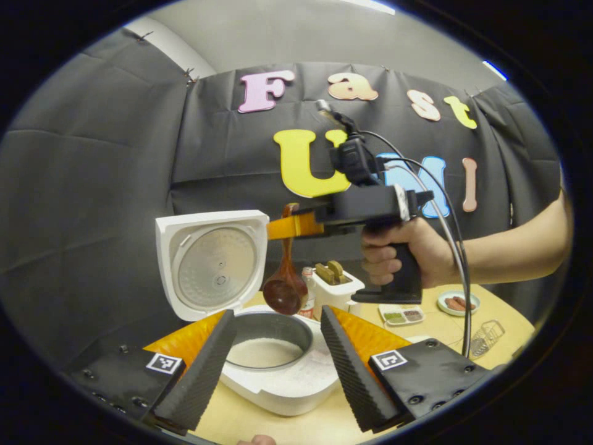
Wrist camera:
How far is the small divided tray at (401, 314) from the inner pot at (267, 352)? A rough figure will do. Spell it out.
Answer: fifty-one centimetres
Of the two, the inner pot at (267, 352) and the small divided tray at (401, 314), which one is farther back?
Answer: the small divided tray
Check whether the distance from the camera to the white toaster at (335, 287) is below 40 centimetres. (yes/no)
Answer: no
From where this photo was taken, how far away is pixel (302, 107)? A rough figure will do. Spell it out.
Answer: seventy-eight centimetres
Please tell me the depth of pixel (215, 352) as seen from the camera. A rough figure will do. Spell it out.
Answer: eight centimetres
Can you tell how far pixel (257, 309) is from the camera? A rough figure will do. Spell it out.
Answer: forty-seven centimetres
Relative to the camera, is pixel (402, 112) farther off than pixel (202, 345)? (yes/no)
Answer: yes
If I'm looking through this camera, how far away is pixel (217, 85)? A rough figure will do. Spell it out.
Answer: seventy-eight centimetres
